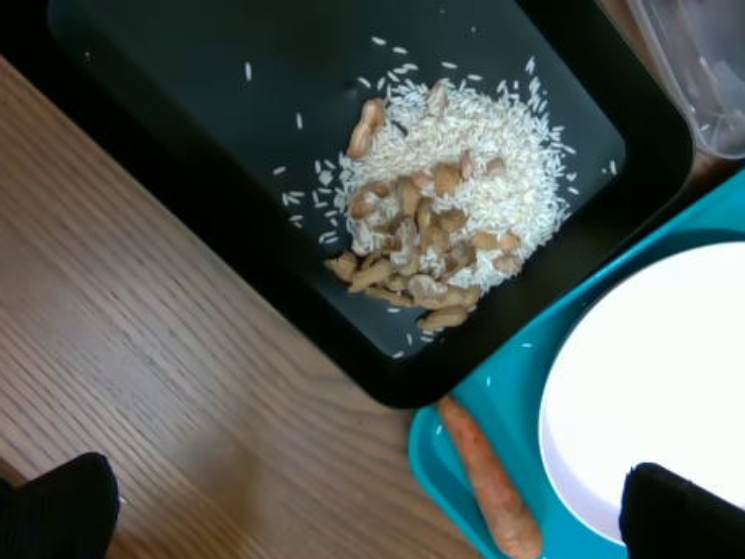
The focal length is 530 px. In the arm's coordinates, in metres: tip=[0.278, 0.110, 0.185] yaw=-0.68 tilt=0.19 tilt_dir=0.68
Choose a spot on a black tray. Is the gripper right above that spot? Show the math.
Black tray: pixel (134, 62)
Going straight down, the gripper lands at: (355, 268)
Error right in the picture ≈ -0.103 m
Error up in the picture ≈ 0.096 m
Picture right, in the arm's axes = (cos(yaw), sin(yaw)) = (cos(-0.68), sin(-0.68)) = (0.778, -0.629)
Picture up, in the arm's axes = (-sin(yaw), cos(yaw)) = (0.629, 0.778)
Move = error right × picture right + error up × picture up = -0.103 × (0.778, -0.629) + 0.096 × (0.629, 0.778) = (-0.020, 0.139) m
Goal = tip + move = (0.278, 0.110) + (-0.020, 0.139) = (0.258, 0.249) m
Distance to move = √((-0.020)² + 0.139²) = 0.140 m
Lined up (within 0.02 m)? 0.140 ≥ 0.02, so no
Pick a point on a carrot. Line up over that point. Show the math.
Carrot: pixel (505, 509)
Going straight down, the gripper lands at: (355, 268)
Error right in the picture ≈ 0.083 m
Error up in the picture ≈ -0.133 m
Picture right, in the arm's axes = (cos(yaw), sin(yaw)) = (cos(-0.68), sin(-0.68)) = (0.778, -0.629)
Picture up, in the arm's axes = (-sin(yaw), cos(yaw)) = (0.629, 0.778)
Move = error right × picture right + error up × picture up = 0.083 × (0.778, -0.629) + (-0.133) × (0.629, 0.778) = (-0.019, -0.156) m
Goal = tip + move = (0.278, 0.110) + (-0.019, -0.156) = (0.259, -0.046) m
Distance to move = √((-0.019)² + (-0.156)²) = 0.157 m
Already lined up (within 0.02 m)? 0.157 ≥ 0.02, so no
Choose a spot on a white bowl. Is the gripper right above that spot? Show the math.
White bowl: pixel (719, 376)
Going straight down, the gripper lands at: (355, 268)
Error right in the picture ≈ 0.207 m
Error up in the picture ≈ -0.064 m
Picture right, in the arm's axes = (cos(yaw), sin(yaw)) = (cos(-0.68), sin(-0.68)) = (0.778, -0.629)
Picture up, in the arm's axes = (-sin(yaw), cos(yaw)) = (0.629, 0.778)
Move = error right × picture right + error up × picture up = 0.207 × (0.778, -0.629) + (-0.064) × (0.629, 0.778) = (0.121, -0.180) m
Goal = tip + move = (0.278, 0.110) + (0.121, -0.180) = (0.399, -0.070) m
Distance to move = √(0.121² + (-0.180)²) = 0.217 m
Lined up (within 0.02 m)? 0.217 ≥ 0.02, so no
